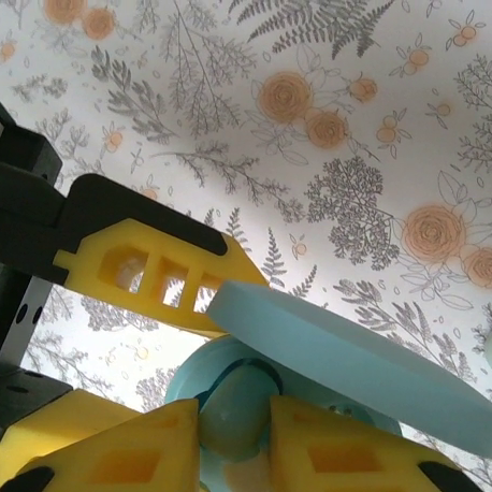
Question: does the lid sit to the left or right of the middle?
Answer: right

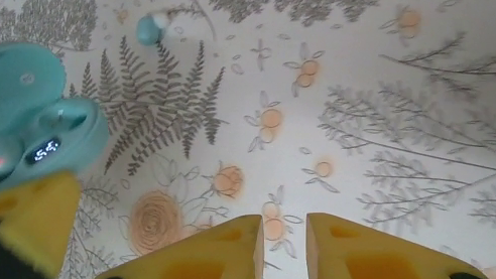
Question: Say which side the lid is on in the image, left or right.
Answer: left

